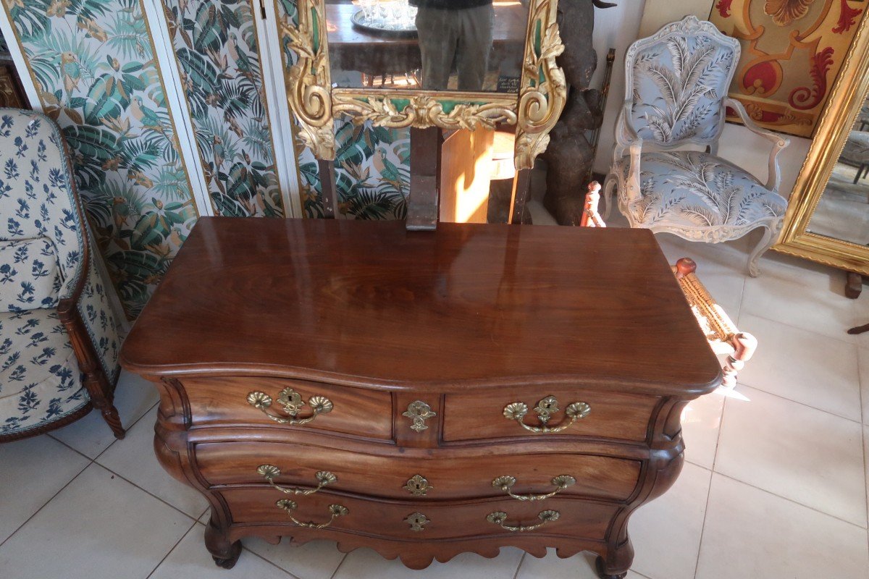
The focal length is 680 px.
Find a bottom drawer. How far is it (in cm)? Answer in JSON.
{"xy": [420, 514], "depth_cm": 155.7}
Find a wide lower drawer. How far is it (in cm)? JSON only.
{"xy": [421, 470], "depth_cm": 145.3}
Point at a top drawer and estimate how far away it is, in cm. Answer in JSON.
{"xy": [290, 403], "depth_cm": 137.1}
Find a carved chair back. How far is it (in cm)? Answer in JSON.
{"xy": [679, 84], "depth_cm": 267.7}
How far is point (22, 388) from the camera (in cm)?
176.0
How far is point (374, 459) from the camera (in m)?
1.445
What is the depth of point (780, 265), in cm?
293.5
